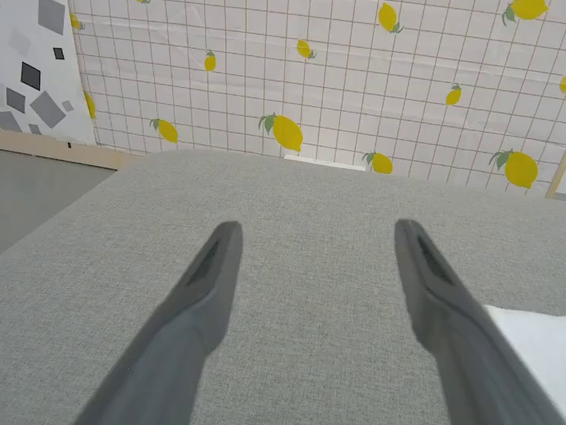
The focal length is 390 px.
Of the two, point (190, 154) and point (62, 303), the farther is point (190, 154).
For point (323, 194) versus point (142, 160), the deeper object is point (142, 160).
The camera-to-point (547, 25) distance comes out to 766 mm.
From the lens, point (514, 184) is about 944 mm away.
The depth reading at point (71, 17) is 1006 mm.
